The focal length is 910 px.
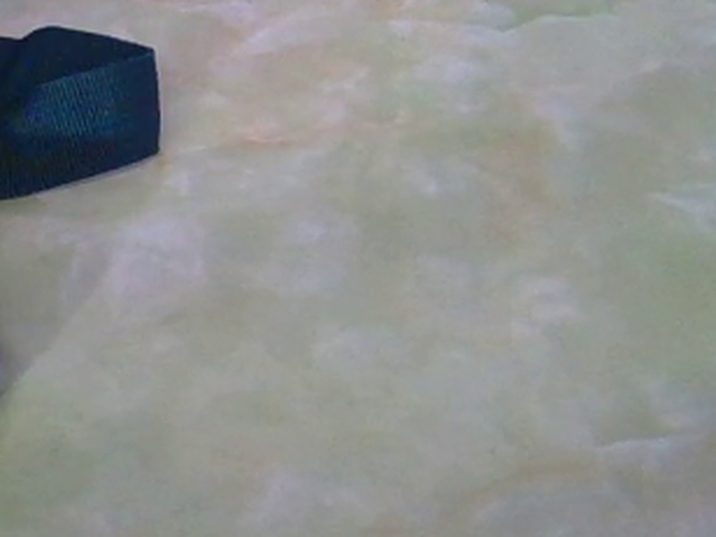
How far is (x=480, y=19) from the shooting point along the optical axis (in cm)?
28.2

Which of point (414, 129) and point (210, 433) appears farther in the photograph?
point (414, 129)

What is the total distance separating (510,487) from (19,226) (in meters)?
0.124

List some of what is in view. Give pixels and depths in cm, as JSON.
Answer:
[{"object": "strap", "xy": [36, 110], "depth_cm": 20.7}]

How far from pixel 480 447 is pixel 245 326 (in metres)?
0.054

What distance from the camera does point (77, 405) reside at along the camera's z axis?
0.176m

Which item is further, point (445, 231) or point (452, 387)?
point (445, 231)

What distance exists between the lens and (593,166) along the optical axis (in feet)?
0.791

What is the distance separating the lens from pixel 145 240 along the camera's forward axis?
0.208m

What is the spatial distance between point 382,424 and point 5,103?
0.399 feet

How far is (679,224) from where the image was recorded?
22.9 centimetres

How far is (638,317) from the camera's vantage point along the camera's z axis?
0.683ft

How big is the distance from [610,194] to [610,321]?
0.041 m

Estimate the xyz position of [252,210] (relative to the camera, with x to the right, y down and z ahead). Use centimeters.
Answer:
(-2.6, -1.4, 21.8)

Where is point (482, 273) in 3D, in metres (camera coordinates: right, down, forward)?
(0.027, 0.001, 0.212)

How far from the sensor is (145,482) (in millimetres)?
167

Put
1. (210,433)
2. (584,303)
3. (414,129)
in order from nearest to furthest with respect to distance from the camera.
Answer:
(210,433) → (584,303) → (414,129)

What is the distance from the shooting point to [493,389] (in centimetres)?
19.1
